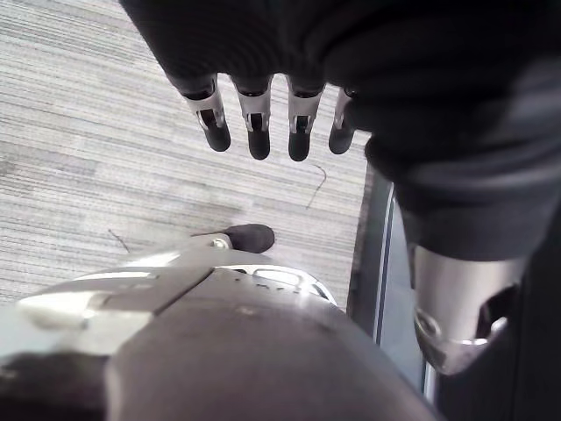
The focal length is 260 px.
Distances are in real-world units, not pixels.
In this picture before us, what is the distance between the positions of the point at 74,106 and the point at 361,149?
0.610 m

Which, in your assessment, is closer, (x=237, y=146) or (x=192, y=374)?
(x=192, y=374)

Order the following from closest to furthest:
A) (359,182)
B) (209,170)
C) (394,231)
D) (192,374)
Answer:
(192,374)
(394,231)
(209,170)
(359,182)

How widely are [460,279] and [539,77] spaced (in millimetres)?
48

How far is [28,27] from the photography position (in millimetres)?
515

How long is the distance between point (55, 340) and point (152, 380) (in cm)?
3.9

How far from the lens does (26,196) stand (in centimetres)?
49.7

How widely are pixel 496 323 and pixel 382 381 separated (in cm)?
4.0

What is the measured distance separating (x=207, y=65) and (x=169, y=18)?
0.060ft

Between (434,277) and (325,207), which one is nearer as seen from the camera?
(434,277)

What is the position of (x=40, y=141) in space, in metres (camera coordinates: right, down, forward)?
(-0.475, -0.145, 0.510)

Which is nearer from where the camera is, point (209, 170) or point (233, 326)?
point (233, 326)

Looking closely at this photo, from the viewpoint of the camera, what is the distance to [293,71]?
0.288ft

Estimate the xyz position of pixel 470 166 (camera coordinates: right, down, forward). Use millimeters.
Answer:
(37, -10, 55)

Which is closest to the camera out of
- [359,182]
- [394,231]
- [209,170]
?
[394,231]

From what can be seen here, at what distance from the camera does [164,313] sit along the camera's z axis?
0.326ft

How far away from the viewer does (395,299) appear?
487mm

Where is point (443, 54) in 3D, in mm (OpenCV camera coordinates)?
(27, -28, 46)

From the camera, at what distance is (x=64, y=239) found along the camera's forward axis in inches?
19.83

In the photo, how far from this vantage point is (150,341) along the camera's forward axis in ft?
0.273

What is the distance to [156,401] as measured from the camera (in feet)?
0.209

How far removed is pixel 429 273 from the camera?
0.075m

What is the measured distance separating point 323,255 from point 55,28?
0.718 m
